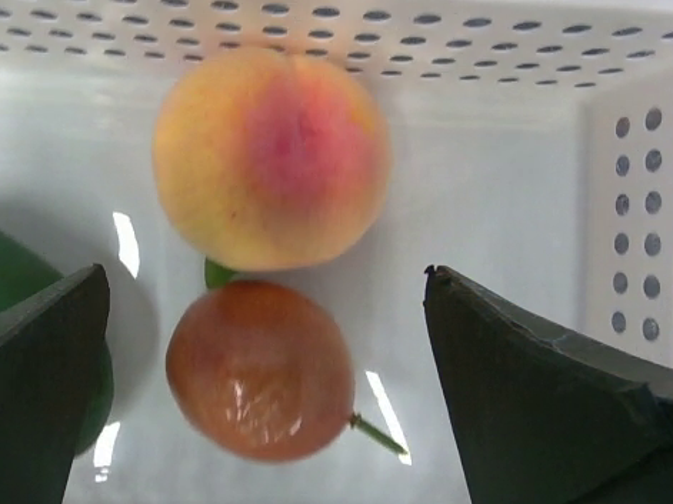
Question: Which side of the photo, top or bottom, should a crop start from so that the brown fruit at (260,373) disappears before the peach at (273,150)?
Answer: bottom

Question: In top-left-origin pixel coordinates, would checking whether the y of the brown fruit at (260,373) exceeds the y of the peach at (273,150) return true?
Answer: yes

